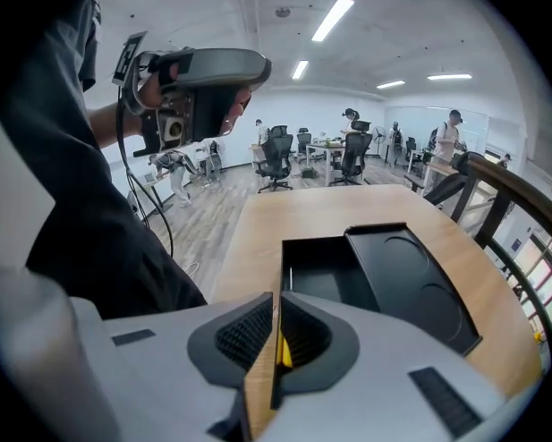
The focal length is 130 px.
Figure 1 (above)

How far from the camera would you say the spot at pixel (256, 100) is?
392 cm.
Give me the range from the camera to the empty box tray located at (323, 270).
25 cm.
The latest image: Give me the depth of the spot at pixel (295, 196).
54 cm.
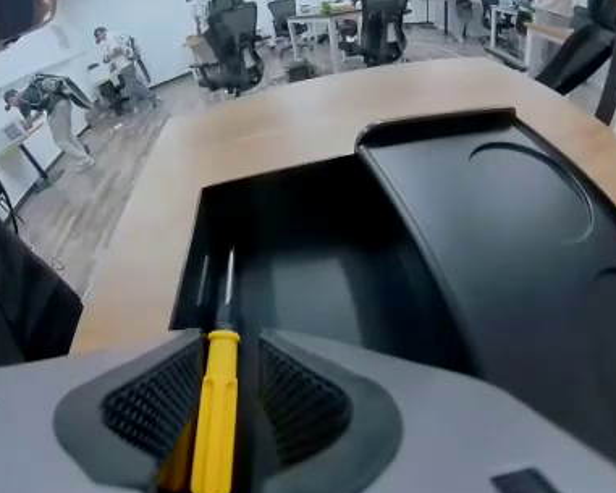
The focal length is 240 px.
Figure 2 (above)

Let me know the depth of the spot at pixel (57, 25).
175 cm.
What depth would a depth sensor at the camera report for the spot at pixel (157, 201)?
26 cm.
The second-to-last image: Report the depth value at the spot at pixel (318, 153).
456 cm.
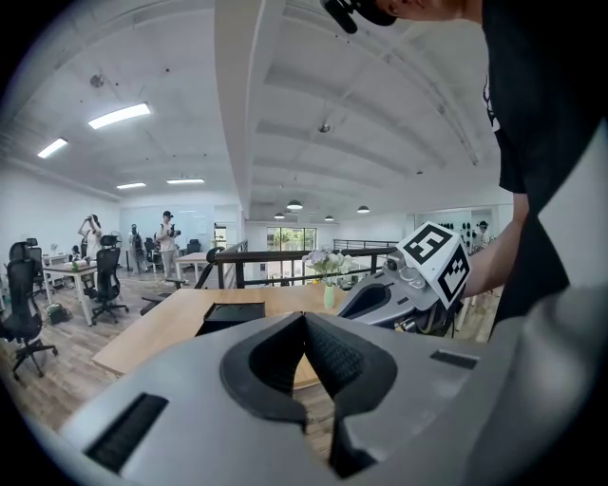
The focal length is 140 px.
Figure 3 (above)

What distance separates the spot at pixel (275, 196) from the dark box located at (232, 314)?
675 cm.
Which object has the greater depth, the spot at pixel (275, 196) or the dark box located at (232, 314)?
The spot at pixel (275, 196).
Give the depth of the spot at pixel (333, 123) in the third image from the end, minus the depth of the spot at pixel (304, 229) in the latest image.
-279 cm.
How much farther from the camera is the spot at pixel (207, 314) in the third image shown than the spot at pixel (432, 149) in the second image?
32 cm.
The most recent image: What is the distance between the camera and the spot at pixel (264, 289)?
100 cm.
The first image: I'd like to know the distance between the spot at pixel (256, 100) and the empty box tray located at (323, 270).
578 cm.
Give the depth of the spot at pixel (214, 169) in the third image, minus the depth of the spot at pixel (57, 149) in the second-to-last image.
209 cm.
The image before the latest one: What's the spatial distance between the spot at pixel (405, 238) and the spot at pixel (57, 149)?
448 cm.
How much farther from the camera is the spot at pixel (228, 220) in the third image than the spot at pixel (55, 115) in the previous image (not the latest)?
376 cm.
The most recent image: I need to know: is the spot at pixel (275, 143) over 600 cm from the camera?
No.
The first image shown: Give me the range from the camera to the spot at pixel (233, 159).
498 cm.
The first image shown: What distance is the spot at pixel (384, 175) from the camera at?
303 cm.
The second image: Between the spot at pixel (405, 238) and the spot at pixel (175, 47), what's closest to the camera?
The spot at pixel (405, 238).
